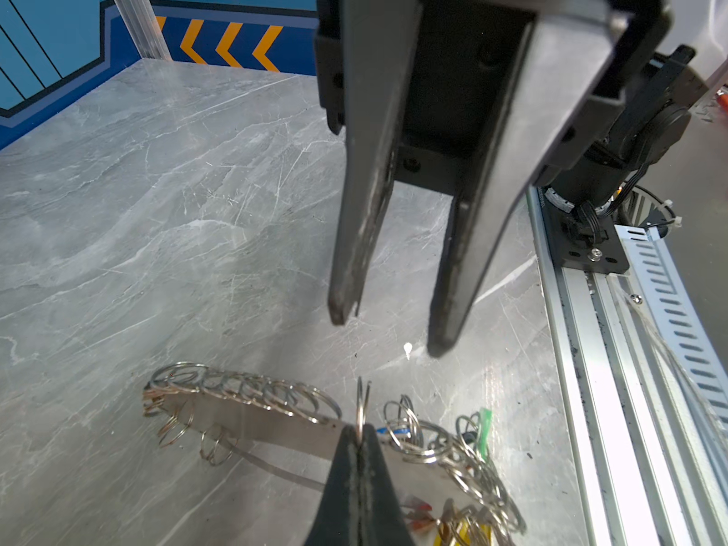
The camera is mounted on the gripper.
Prompt: what is distance of the spot at (699,154) to the camera
(Unit: inches) Roughly is fine. Answer in a sentence.
Response: From where the picture was taken, the spot at (699,154) is about 17 inches away.

Prompt: Let me know the depth of the spot at (16,80). (Unit: inches) Roughly is fine. Answer in a sentence.
Response: The camera's distance to the spot at (16,80) comes out to 17 inches.

Prompt: please estimate depth for the spot at (529,391)
(Unit: inches) Roughly is fine. Answer in a sentence.
Response: Measured from the camera, the spot at (529,391) is 10 inches away.

Prompt: Tell me how far into the scene the spot at (538,427) sits, measured from the camera. (Unit: inches) Roughly is fine. Answer in a sentence.
Response: The estimated depth of the spot at (538,427) from the camera is 9 inches.

Prompt: Looking at this photo, what's the depth of the spot at (581,414) (inches)? Roughly is fine. Answer in a sentence.
Response: Relative to the camera, the spot at (581,414) sits at a depth of 9 inches.

Prompt: does the camera sit more than 6 inches from the spot at (673,414)
Answer yes or no.
Response: yes

Prompt: The spot at (195,259) is how far from the camera (inches)? Roughly is fine. Answer in a sentence.
Response: Seen from the camera, the spot at (195,259) lies at a depth of 12 inches.

Prompt: What's the distance between the spot at (538,427) and the spot at (529,391) (inches)? Roughly is fine. Answer in a sentence.
Response: Going straight from the spot at (538,427) to the spot at (529,391) covers 1 inch.

